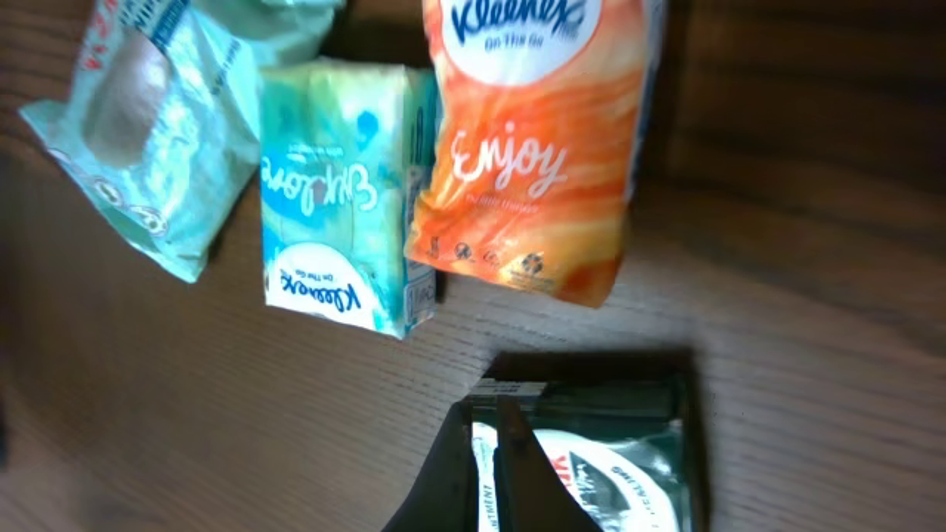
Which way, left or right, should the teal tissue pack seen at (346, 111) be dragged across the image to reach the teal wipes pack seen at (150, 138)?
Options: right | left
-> left
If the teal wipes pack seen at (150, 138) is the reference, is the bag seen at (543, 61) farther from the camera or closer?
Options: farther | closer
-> closer
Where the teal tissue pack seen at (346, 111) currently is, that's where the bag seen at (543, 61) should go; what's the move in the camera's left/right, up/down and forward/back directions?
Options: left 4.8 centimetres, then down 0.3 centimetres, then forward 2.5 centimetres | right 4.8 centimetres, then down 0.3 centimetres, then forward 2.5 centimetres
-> left 4.8 centimetres, then down 0.3 centimetres, then forward 2.5 centimetres
